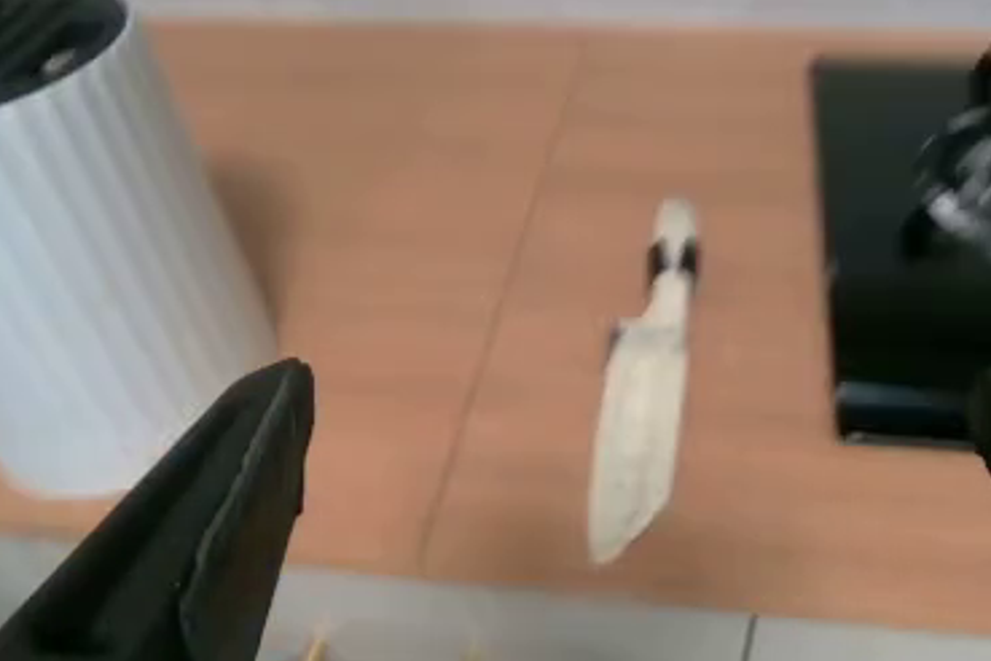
The breadth of the knife is about 42 mm.
The white ribbed holder has a depth from the camera of 343 mm.
